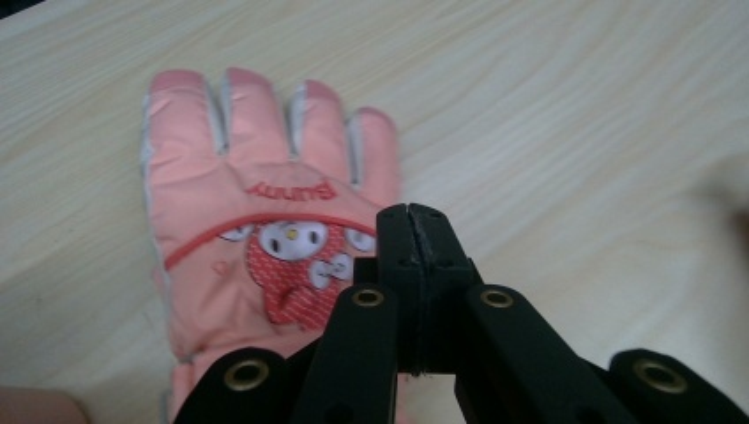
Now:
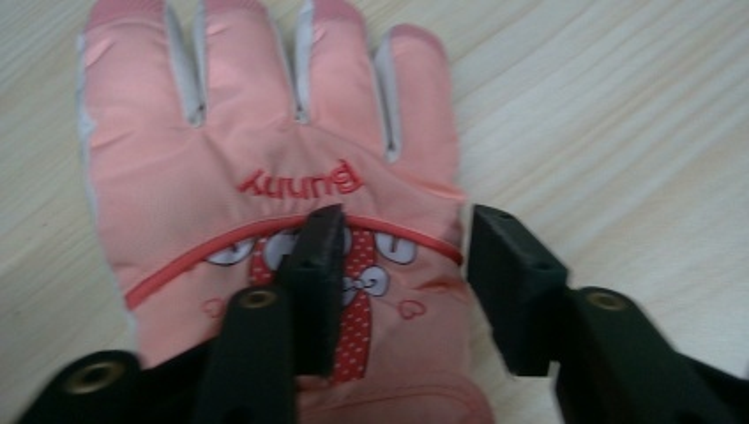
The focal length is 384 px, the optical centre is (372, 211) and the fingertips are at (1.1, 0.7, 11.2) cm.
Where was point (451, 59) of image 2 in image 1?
[398, 131]
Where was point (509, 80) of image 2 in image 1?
[437, 149]
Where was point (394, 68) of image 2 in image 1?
[361, 132]
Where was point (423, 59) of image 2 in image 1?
[380, 129]
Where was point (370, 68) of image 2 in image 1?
[343, 131]
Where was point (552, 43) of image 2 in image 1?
[465, 127]
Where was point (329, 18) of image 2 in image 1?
[317, 97]
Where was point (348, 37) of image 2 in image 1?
[330, 110]
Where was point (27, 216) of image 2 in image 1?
[55, 223]
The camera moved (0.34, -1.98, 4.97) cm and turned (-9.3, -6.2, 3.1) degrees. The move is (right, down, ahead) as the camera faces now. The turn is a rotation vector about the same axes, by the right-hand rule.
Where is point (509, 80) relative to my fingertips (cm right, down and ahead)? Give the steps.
Match in image 1: (437, 149)
Lens distortion: small
With the camera's turn undone = (437, 149) rotated by (9.3, 6.2, -3.1) degrees = (479, 75)
Shift in x = 479 − 509 = -30 px
Pixels from centre = 479 − 372 = 107 px
Depth = (focal length × move right − pixels from centre × move ahead) / shift = (384 × 0.34 − 107 × 4.97) / (-30) = (130.56 − 531.79) / (-30) = -401.23 / (-30) = 13.4 cm
Right of the camera = (x − centre x) × depth / focal length = (509 − 372) × 13.4 / 384 = 4.8 cm
Down from the camera = (y − centre y) × depth / focal length = (80 − 211) × 13.4 / 384 = -4.6 cm
Offset = (right, down, depth) − fingertips = (4.8, -4.6, 13.4) − (1.1, 0.7, 11.2) = (3.7, -5.3, 2.2) cm
Between the fingers? no
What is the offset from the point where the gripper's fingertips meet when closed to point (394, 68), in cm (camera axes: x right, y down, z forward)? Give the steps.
Match in image 1: (361, 132)
Lens distortion: small
With the camera's turn undone = (361, 132) rotated by (9.3, 6.2, -3.1) degrees = (397, 63)
Shift in y = 63 − 68 = -5 px, too small to triangulate
Depth ≈ 12.0 cm
Right of the camera = (x − centre x) × depth / focal length = (394 − 372) × 12.0 / 384 = 0.7 cm
Down from the camera = (y − centre y) × depth / focal length = (68 − 211) × 12.0 / 384 = -4.5 cm
Offset = (right, down, depth) − fingertips = (0.7, -4.5, 12.0) − (1.1, 0.7, 11.2) = (-0.4, -5.2, 0.8) cm
Between the fingers? no
